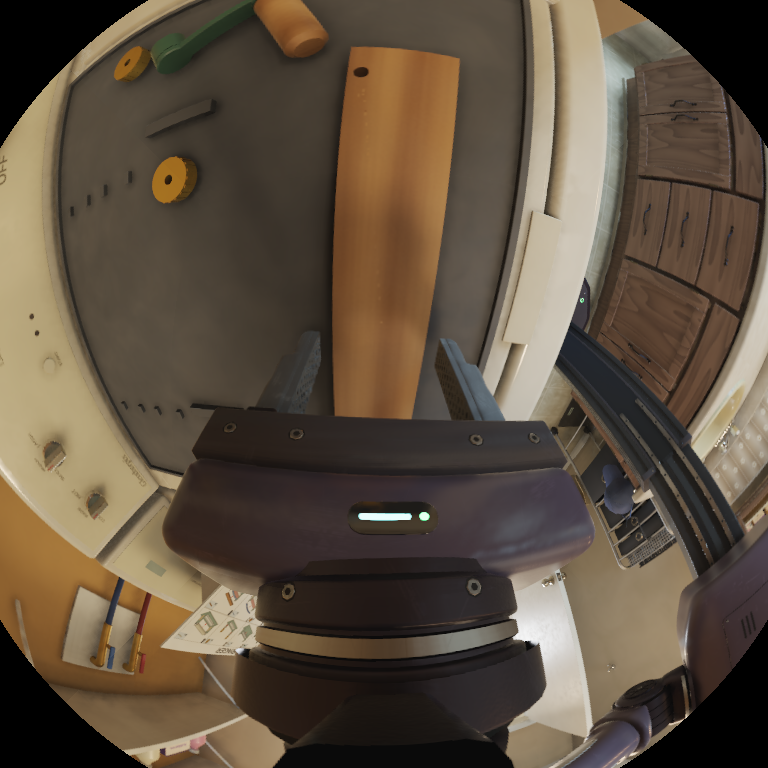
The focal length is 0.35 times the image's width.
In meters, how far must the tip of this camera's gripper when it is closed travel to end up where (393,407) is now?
0.05

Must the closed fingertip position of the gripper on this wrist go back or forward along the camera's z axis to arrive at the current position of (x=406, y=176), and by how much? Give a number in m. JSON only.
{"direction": "back", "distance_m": 0.052}

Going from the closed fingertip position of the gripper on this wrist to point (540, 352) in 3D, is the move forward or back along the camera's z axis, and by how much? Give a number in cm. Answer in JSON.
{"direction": "forward", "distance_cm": 3.7}

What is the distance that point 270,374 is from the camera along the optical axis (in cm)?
19.6

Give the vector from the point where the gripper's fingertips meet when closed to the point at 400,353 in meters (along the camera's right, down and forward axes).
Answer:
(0.013, 0.002, 0.010)

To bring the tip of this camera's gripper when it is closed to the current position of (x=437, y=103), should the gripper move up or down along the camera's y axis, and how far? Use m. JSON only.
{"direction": "up", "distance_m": 0.123}

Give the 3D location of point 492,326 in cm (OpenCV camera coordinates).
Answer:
(7.3, -3.9, 17.1)

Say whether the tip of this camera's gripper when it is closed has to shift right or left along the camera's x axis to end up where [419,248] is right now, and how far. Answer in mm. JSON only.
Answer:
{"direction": "right", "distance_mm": 22}

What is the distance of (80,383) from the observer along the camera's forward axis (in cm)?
17.7

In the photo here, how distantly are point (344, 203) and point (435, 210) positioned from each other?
48mm

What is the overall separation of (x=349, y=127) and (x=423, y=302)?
4.31 inches

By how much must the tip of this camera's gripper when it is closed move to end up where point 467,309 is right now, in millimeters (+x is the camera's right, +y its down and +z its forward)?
(58, -28, 7)

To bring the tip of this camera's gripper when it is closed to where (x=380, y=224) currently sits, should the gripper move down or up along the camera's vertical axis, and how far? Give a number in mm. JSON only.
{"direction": "up", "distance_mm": 63}

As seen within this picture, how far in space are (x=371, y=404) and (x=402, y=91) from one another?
20.2cm

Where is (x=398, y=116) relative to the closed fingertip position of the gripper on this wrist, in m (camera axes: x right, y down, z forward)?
(0.010, -0.114, -0.073)

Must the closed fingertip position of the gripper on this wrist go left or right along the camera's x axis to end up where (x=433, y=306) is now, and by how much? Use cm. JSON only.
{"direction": "right", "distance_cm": 3.5}

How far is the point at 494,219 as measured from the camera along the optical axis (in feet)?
0.44

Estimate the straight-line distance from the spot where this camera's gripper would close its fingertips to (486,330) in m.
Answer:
0.08

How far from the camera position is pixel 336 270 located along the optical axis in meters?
0.14

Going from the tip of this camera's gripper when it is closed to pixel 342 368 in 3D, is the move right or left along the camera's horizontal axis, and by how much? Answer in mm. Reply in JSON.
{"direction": "left", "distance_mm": 24}
